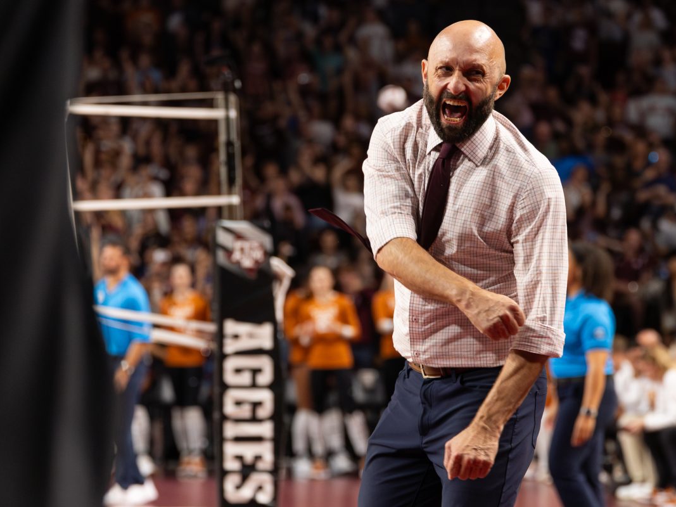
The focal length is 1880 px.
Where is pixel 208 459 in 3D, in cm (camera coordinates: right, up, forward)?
(-126, -200, 1832)

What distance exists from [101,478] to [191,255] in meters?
18.8

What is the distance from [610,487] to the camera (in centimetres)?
1630

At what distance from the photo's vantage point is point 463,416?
4683 mm

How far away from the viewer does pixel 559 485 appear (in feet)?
31.6

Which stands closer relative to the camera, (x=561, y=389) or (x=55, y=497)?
(x=55, y=497)

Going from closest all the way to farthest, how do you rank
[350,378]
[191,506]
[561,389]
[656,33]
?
[561,389], [191,506], [350,378], [656,33]

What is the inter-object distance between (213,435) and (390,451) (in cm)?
1388

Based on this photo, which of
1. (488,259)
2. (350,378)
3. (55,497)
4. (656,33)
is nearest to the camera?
(55,497)

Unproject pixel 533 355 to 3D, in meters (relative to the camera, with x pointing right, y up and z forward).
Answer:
(0.46, -0.24, 4.40)

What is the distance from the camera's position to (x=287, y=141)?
79.9 feet

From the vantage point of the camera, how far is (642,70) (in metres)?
25.9

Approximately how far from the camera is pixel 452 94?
461 centimetres

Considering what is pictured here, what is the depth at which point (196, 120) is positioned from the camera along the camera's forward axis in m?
24.1

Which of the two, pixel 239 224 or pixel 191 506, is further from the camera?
pixel 191 506

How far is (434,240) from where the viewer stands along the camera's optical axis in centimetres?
474

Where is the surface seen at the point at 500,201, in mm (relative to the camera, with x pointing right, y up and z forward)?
(399, 127, 4629)

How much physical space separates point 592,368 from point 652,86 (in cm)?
1616

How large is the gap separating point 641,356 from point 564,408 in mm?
6328

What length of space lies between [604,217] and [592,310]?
11893 millimetres

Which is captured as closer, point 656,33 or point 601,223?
point 601,223

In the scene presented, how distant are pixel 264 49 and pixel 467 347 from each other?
2182 centimetres

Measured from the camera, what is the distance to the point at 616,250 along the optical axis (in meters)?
21.0
